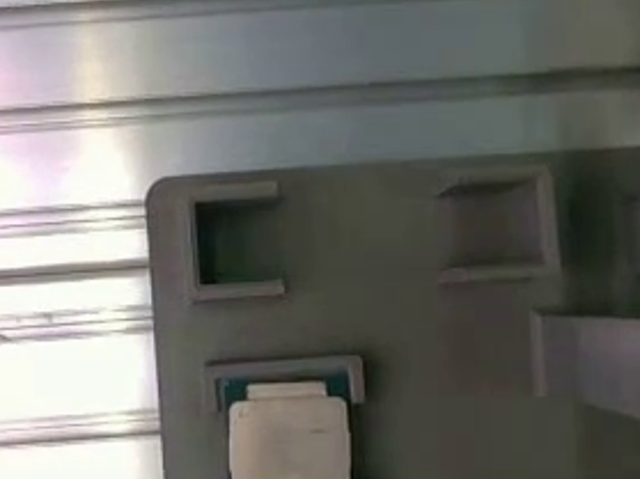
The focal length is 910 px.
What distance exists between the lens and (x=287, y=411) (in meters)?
0.32

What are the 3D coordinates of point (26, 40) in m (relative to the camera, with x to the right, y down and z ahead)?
(-0.113, -0.076, 0.342)

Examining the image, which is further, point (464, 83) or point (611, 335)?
point (464, 83)

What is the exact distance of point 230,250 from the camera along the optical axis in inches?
13.31

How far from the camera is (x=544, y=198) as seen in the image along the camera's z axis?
31.2cm

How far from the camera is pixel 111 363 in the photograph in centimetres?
33.8

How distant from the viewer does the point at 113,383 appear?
33.8cm

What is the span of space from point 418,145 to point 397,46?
3.9cm

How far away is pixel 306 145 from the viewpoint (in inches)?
13.74

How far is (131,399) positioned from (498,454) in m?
0.14

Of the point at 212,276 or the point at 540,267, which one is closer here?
the point at 540,267

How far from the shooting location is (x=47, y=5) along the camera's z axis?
1.130 feet

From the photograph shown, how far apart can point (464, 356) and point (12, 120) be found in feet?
0.64

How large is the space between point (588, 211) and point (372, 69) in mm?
98

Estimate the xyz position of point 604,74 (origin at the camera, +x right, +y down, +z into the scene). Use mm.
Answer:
(110, -64, 364)

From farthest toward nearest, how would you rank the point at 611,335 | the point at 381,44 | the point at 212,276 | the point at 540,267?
the point at 381,44 > the point at 212,276 > the point at 540,267 > the point at 611,335

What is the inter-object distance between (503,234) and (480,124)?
0.144 feet

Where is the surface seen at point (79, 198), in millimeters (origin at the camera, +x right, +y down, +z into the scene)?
(-92, -16, 341)

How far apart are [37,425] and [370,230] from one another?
0.15 metres

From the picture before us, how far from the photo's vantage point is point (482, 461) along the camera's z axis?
343 millimetres

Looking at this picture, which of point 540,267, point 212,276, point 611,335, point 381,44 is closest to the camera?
point 611,335

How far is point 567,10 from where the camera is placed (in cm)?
36.2
